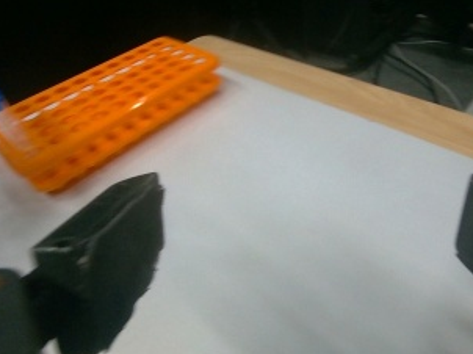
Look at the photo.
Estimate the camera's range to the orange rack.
0.345 m
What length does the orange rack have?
0.238 m
